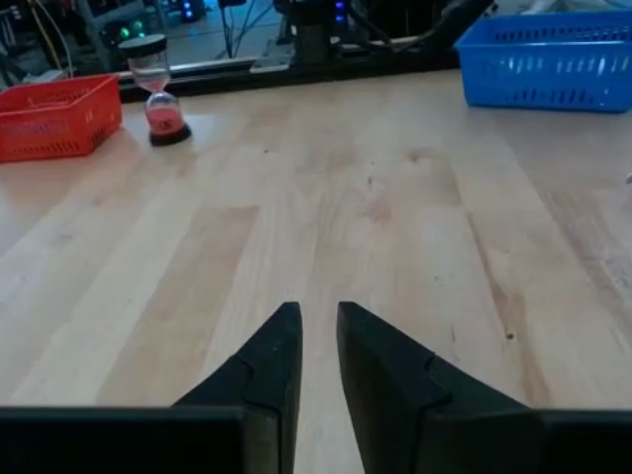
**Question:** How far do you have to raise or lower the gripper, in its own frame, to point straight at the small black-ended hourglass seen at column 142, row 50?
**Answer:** Up: 88 millimeters

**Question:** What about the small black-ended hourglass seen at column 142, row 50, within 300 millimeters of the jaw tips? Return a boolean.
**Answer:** False

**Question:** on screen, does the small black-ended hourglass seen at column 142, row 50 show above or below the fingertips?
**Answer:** Above

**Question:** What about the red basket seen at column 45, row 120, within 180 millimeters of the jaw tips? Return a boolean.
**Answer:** False

